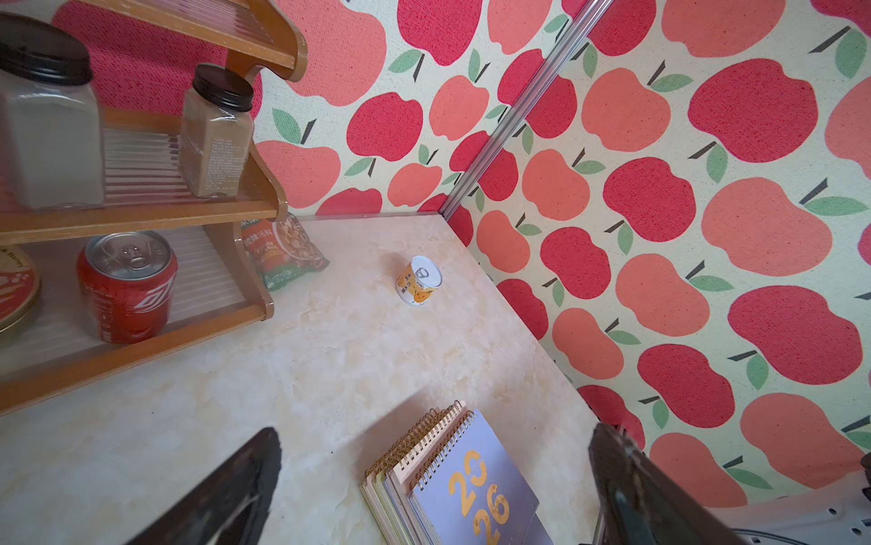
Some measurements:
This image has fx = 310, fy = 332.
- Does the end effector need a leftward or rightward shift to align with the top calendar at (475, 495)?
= right
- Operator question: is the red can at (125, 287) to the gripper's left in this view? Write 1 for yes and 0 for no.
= 1
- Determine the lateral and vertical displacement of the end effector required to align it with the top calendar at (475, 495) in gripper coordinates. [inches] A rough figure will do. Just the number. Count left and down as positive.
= (-2, 12)
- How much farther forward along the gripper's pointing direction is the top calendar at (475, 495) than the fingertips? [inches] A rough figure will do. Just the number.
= 6
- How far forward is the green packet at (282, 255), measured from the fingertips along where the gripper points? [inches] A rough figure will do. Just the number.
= 14
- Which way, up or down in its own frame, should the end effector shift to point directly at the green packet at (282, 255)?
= down
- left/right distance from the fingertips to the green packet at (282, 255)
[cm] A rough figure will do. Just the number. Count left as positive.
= 23
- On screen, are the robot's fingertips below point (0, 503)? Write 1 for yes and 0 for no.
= 0
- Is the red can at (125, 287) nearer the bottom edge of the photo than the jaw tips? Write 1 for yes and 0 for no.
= 0
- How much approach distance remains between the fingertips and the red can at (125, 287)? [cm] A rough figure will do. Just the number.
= 16
